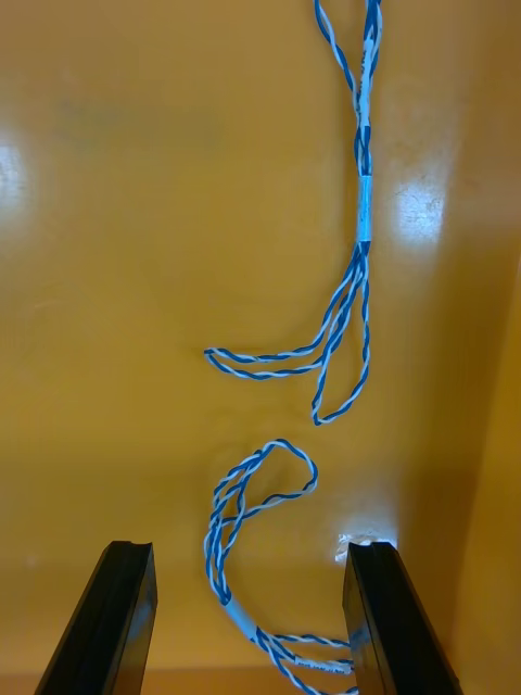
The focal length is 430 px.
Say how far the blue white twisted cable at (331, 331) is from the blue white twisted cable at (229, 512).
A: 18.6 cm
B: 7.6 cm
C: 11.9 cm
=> B
